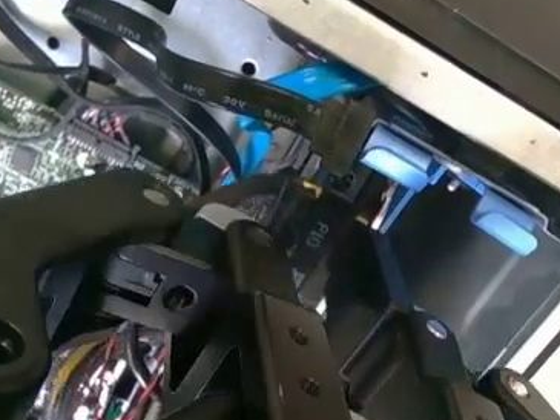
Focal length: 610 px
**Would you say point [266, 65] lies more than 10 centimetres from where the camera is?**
Yes

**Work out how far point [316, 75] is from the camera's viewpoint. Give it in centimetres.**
About 13.8 centimetres

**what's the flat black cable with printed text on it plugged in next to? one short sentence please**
its end is next to a light blue plastic tab.

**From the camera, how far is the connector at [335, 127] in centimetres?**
About 12.4 centimetres

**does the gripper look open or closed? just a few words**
looks open

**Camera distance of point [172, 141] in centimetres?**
About 30.2 centimetres

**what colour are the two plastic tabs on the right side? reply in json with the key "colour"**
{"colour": "blue"}

